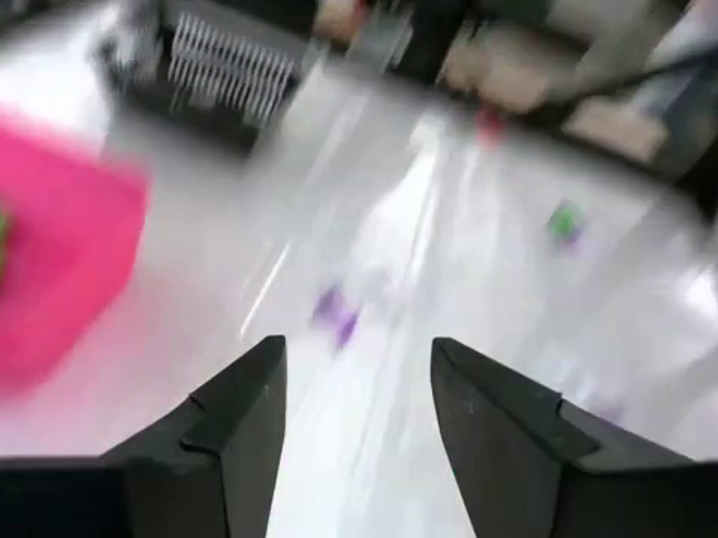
is the camera less than 1 m away from pixel <648, 298>
Reply YES or NO.
YES
How much distance separates the camera from pixel <93, 196> in m? Round it.
~0.27 m
From this vantage point, how far off is pixel <287, 323> in m? Round it.
~0.31 m
I need the actual distance from pixel <47, 232> to pixel <322, 248>, not the on-screen one. Use m. Round it.
~0.19 m
What depth does the camera see pixel <419, 335> at in m? Round it.
~0.34 m
Pixel <229, 79> closer than pixel <47, 232>? Reply YES or NO.
NO
